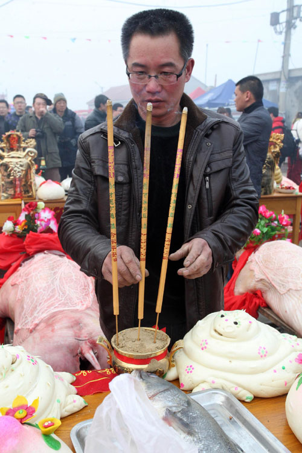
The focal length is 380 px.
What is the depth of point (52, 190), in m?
3.455
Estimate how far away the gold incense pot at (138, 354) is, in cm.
99.1
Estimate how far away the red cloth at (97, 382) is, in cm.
121.8
